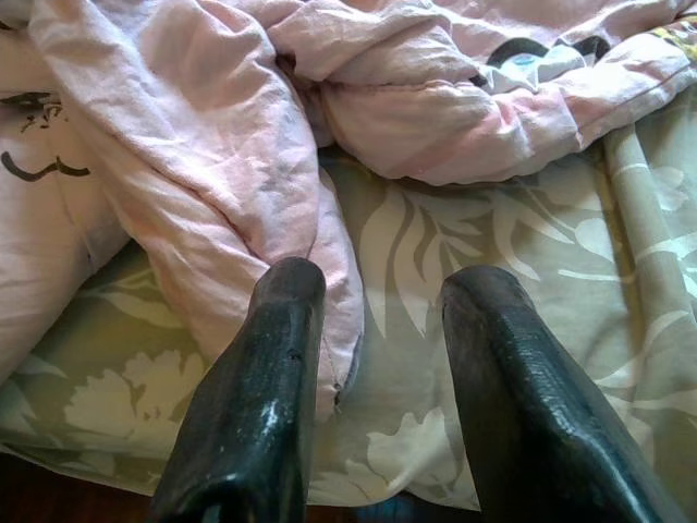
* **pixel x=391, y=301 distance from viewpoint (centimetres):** 23.3
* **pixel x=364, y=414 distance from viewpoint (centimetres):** 22.6
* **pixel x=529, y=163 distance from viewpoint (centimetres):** 23.1
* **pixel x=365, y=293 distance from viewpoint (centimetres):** 23.1
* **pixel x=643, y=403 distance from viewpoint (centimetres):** 22.1
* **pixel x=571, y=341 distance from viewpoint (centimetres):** 22.9
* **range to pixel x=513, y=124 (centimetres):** 21.8
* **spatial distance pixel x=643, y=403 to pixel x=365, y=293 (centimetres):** 15.1
